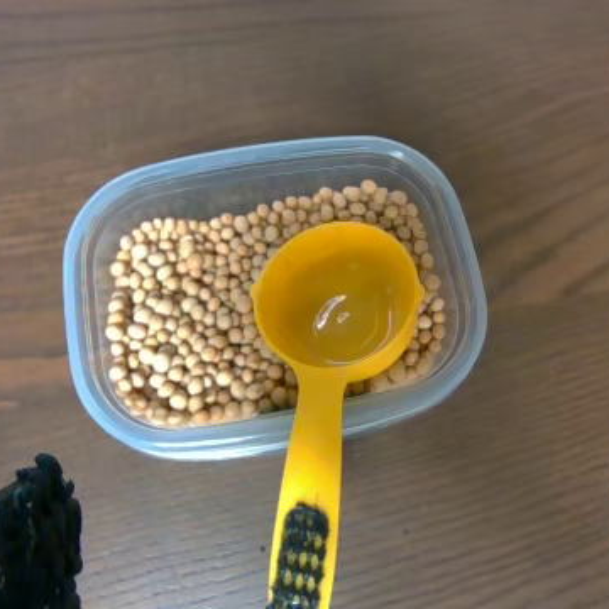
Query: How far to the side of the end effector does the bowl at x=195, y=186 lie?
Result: Estimate: 5.7 cm to the left.
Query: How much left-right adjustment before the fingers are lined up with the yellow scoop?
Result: About 0.4 cm to the right.
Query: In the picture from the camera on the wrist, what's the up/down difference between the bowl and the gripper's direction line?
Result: Moving 1.9 cm up aligns it.
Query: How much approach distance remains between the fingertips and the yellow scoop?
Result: Approx. 14.4 cm.
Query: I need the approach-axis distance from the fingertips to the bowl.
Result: Estimated 15.8 cm.
